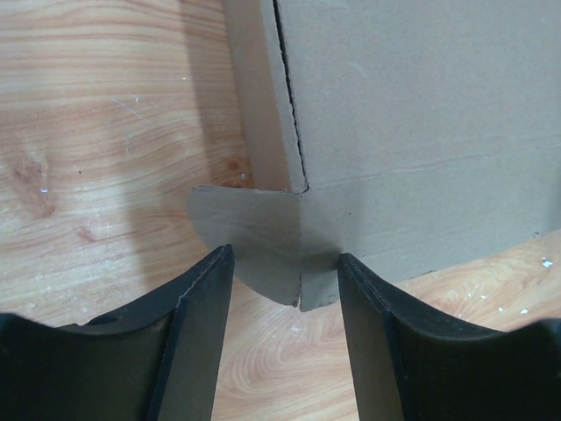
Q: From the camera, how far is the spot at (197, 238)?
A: about 17.8 cm
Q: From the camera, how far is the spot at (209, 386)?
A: about 11.0 cm
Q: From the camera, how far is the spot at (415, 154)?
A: about 14.9 cm
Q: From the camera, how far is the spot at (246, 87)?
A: about 16.1 cm
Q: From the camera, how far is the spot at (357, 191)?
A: about 13.9 cm
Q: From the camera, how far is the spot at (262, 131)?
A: about 15.1 cm
